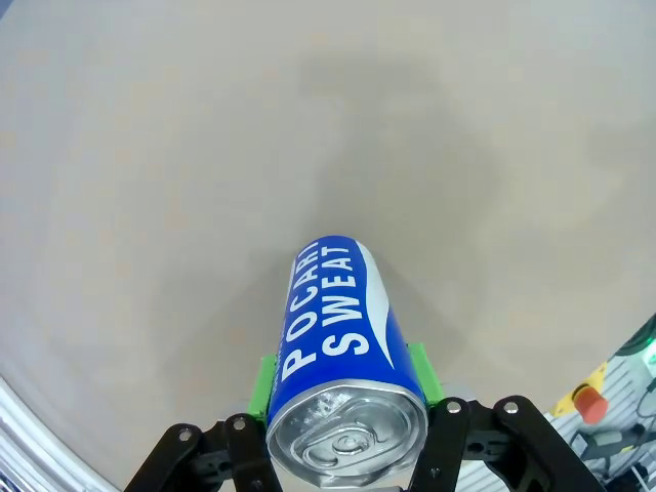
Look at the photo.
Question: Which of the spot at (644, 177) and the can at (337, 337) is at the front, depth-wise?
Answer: The can at (337, 337) is closer.

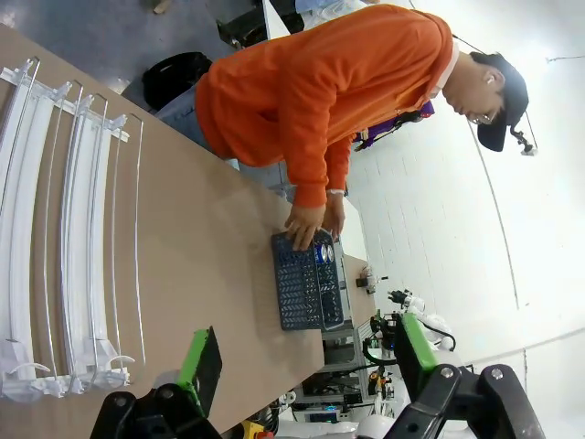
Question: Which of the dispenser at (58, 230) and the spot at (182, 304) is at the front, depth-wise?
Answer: The dispenser at (58, 230) is closer.

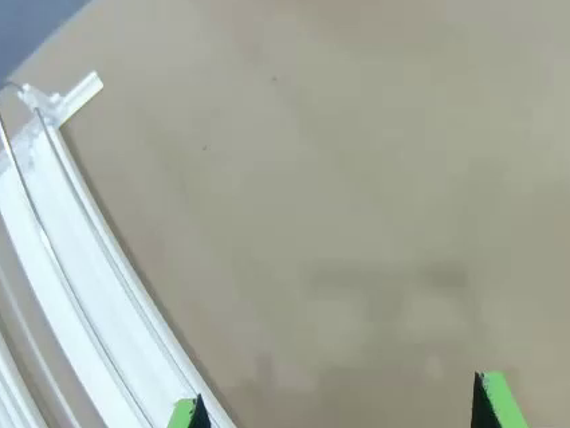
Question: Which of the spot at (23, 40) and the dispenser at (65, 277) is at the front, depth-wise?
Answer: The dispenser at (65, 277) is closer.

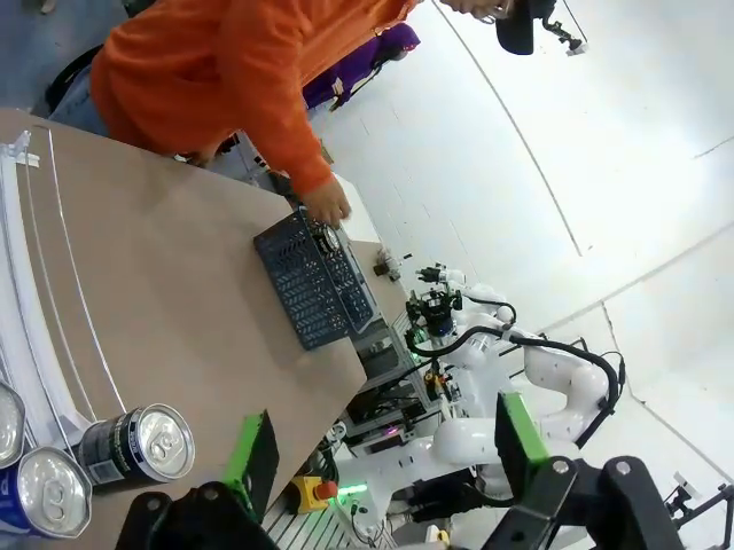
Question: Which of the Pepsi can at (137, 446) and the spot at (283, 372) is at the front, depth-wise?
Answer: The Pepsi can at (137, 446) is closer.

